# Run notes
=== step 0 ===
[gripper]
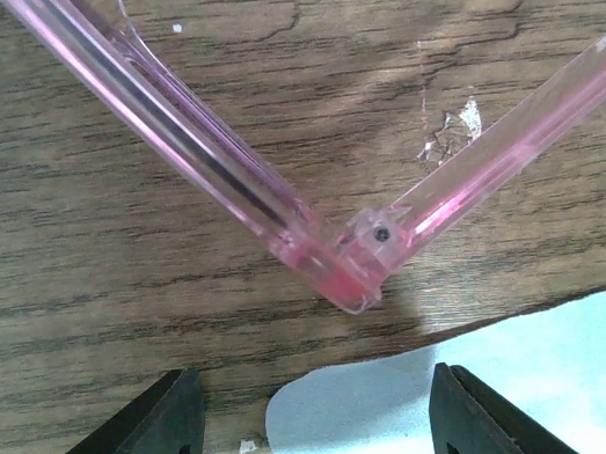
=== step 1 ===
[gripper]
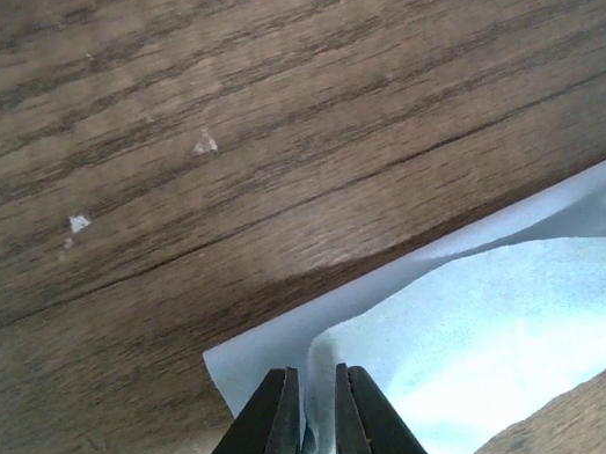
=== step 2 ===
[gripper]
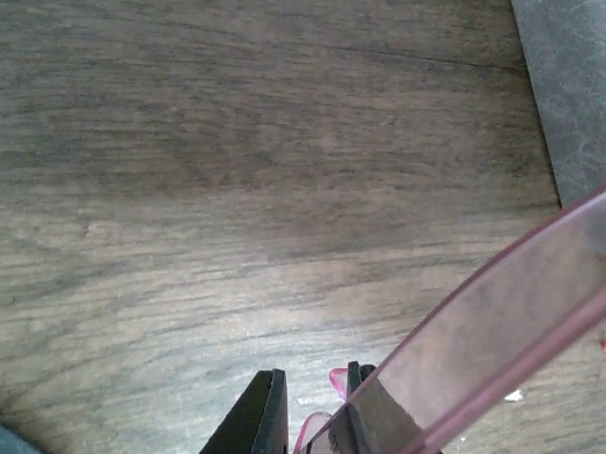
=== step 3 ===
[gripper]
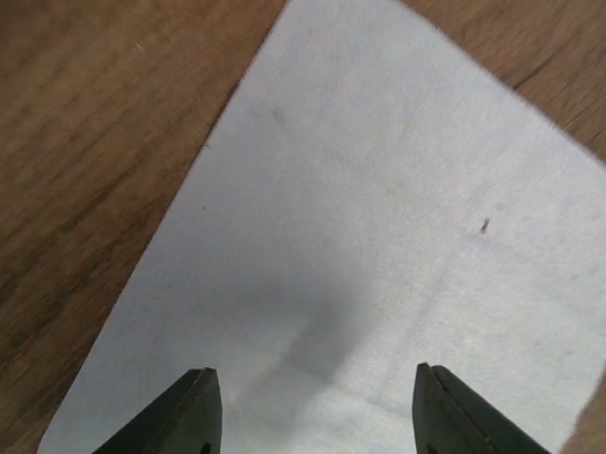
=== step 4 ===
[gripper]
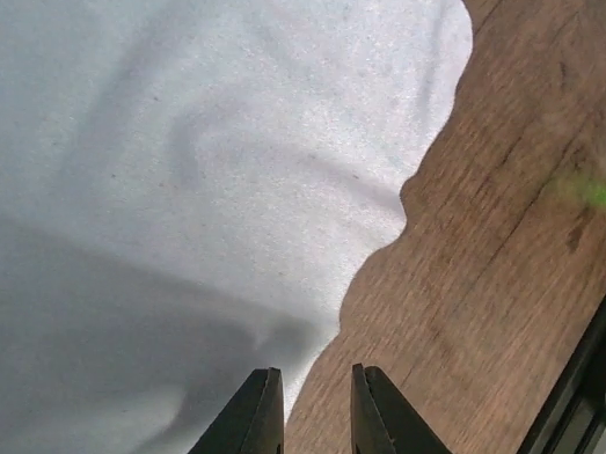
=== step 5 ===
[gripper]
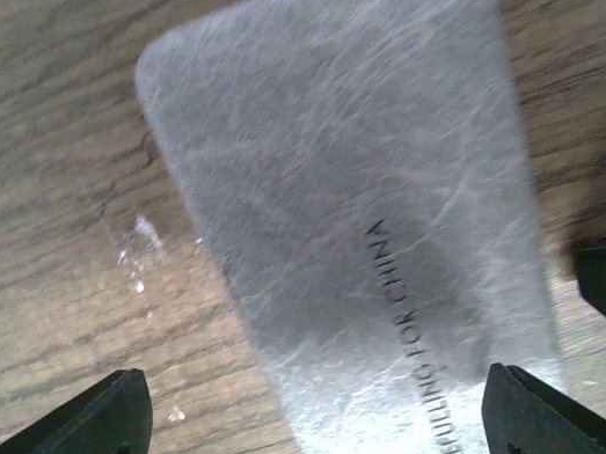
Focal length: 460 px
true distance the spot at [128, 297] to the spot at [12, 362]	4.6 centimeters.
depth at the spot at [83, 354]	14.1 centimeters.
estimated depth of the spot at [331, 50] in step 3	10.9 centimeters.
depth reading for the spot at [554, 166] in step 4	14.6 centimeters.
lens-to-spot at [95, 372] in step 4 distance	8.2 centimeters.
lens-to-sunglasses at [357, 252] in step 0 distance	6.3 centimeters.
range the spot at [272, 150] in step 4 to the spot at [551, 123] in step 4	9.9 centimeters.
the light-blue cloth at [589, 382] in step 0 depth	10.5 centimeters.
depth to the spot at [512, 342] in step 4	15.6 centimeters.
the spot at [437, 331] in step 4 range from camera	13.2 centimeters.
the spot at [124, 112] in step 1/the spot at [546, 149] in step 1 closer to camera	The spot at [124, 112] in step 1.
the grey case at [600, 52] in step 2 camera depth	12.9 centimeters.
